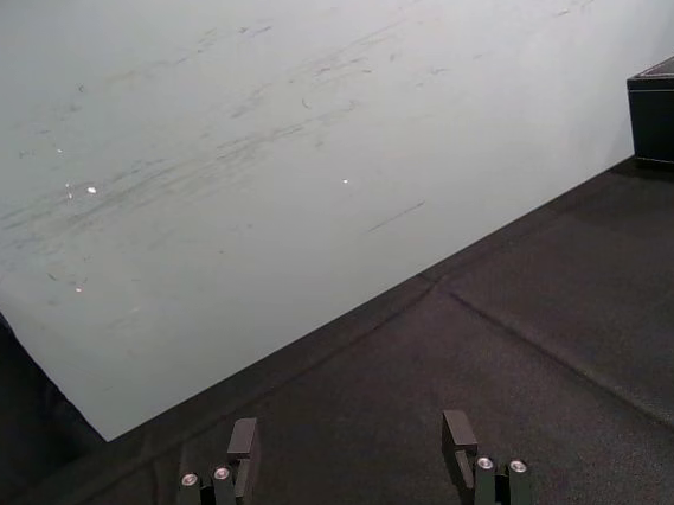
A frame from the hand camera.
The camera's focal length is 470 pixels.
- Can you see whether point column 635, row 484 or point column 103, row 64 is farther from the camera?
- point column 103, row 64
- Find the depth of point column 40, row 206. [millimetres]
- 613 mm
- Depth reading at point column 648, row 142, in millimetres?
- 555 mm
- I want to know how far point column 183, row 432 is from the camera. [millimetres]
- 528 mm
